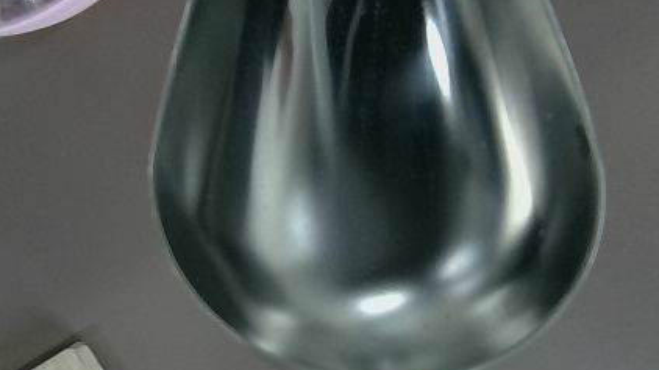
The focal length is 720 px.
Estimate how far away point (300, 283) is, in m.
0.13
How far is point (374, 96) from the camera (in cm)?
12.6
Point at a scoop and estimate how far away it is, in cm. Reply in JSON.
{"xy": [377, 167], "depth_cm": 12.8}
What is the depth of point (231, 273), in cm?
14.1
